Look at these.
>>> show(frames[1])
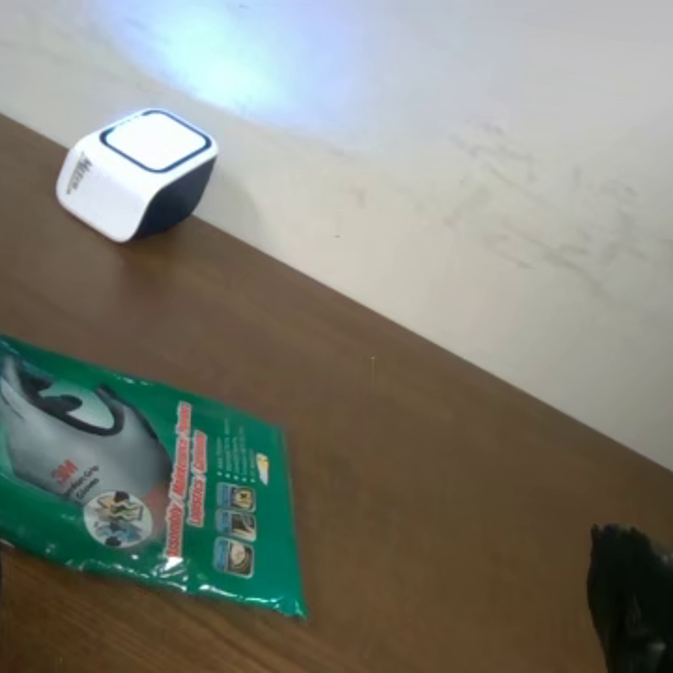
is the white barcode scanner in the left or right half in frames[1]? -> Left
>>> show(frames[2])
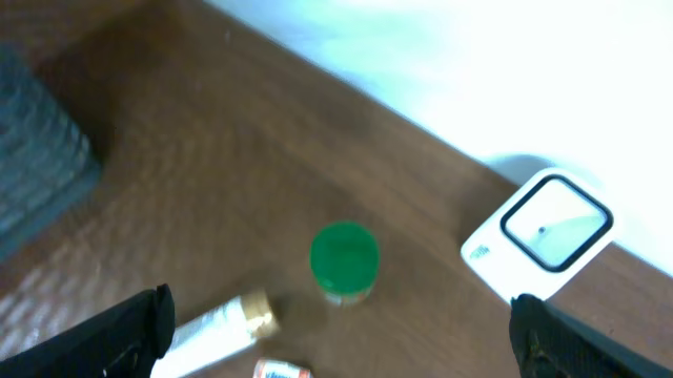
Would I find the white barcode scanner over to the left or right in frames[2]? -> Right
